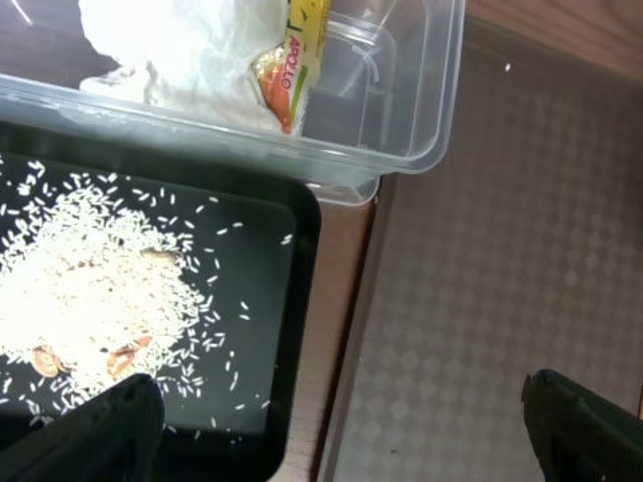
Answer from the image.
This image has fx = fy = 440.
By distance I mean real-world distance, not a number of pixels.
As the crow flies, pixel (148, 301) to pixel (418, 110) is 21 cm.
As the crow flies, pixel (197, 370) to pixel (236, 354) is 3 cm.
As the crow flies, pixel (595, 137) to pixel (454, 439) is 28 cm.
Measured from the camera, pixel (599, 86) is 37 cm away.
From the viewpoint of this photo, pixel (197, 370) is 29 cm away.
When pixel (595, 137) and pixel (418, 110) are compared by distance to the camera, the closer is pixel (418, 110).
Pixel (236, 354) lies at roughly 29 cm from the camera.
